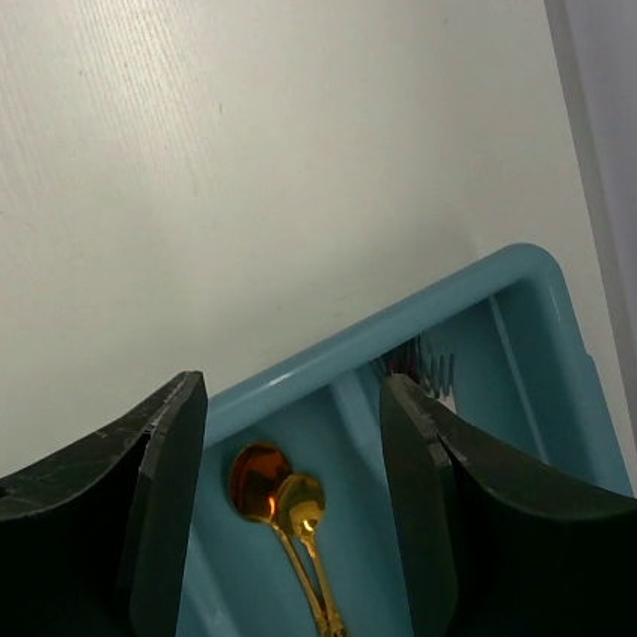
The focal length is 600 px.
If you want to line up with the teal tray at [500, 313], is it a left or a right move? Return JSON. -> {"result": "right"}
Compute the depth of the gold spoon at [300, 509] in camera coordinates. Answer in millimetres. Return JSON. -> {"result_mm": 370}
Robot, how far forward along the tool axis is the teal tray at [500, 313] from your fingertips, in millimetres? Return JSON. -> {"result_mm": 157}
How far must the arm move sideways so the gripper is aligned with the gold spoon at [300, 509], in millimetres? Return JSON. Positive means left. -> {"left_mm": -6}
